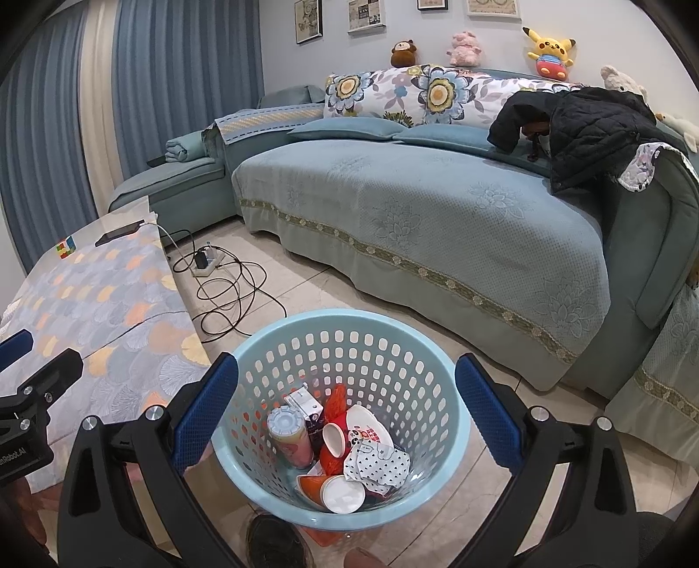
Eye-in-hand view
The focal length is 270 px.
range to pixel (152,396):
7 in
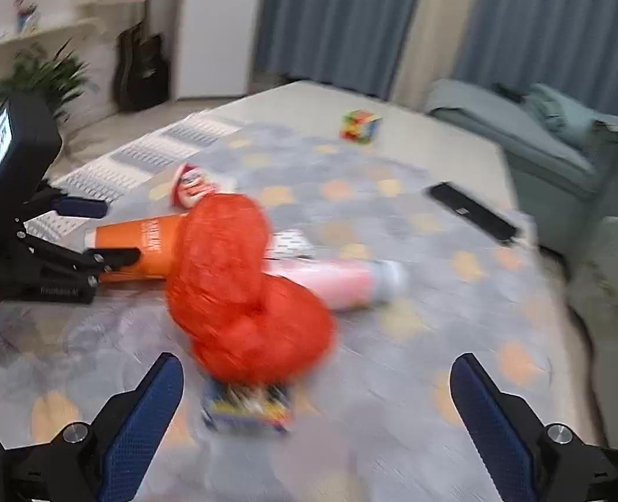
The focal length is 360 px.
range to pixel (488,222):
20 in
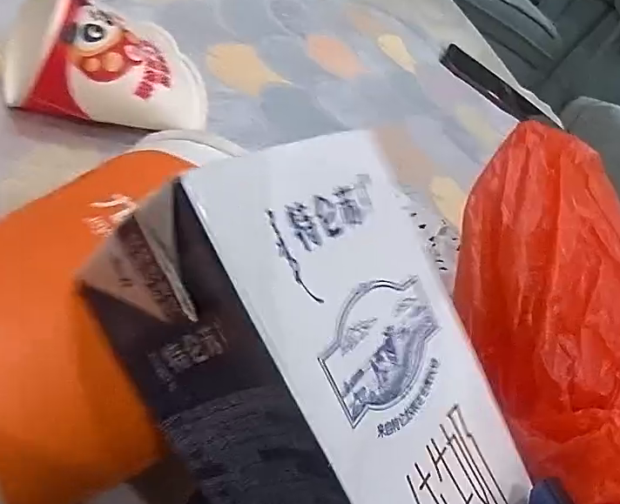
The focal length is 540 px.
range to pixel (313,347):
3 in
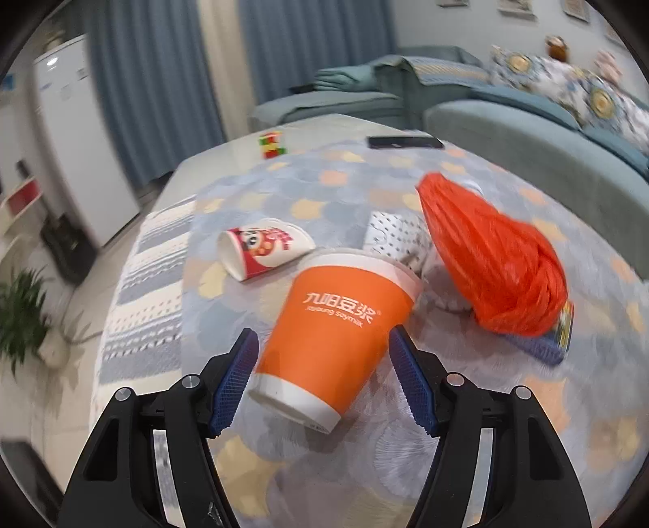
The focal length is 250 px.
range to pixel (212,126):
66 in
